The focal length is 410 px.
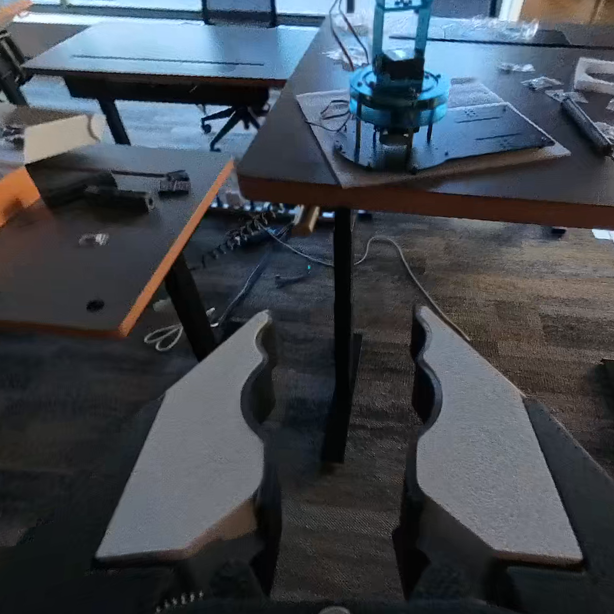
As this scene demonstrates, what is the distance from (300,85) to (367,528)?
1.15 m

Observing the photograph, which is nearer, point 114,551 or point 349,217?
point 114,551

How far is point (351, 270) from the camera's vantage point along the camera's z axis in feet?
3.47

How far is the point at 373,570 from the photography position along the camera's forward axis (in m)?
1.08

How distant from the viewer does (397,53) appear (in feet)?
1.61

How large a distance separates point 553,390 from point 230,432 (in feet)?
5.55

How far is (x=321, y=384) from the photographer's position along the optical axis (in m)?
1.55

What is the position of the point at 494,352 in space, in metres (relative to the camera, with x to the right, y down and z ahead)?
(0.778, 0.194, 1.593)

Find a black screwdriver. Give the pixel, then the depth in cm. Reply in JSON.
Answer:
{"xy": [585, 125], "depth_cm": 56.6}

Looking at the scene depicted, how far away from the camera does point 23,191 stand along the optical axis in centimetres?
117.2

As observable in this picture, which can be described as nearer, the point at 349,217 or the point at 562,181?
the point at 562,181

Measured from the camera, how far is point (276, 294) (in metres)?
1.92

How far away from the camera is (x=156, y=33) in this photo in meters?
2.38

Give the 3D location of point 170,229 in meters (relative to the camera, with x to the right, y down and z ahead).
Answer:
(-0.330, -0.182, 1.086)

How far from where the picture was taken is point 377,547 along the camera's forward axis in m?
1.12

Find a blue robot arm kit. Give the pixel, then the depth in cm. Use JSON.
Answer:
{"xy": [398, 93], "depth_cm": 48.1}

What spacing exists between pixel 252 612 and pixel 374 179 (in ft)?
1.65

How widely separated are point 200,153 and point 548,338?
1498 mm
